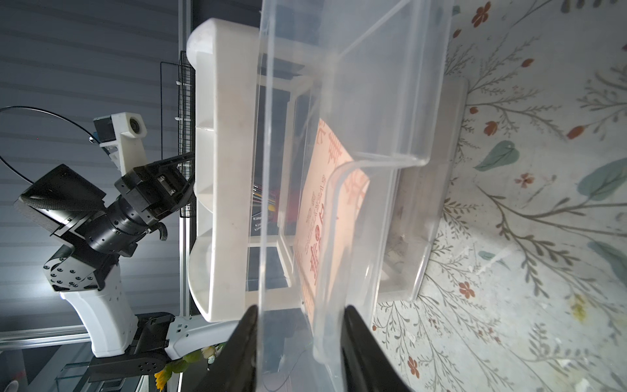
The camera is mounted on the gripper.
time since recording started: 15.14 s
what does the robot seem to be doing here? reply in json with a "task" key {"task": "handling a clear plastic container over a table"}
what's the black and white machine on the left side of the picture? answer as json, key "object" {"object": "robot arm"}
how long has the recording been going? 15.14 s
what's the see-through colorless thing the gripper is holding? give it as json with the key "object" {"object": "clear plastic container"}
Left or right: which way must the jaws travel to line up with the spot seen at x=221, y=170? left
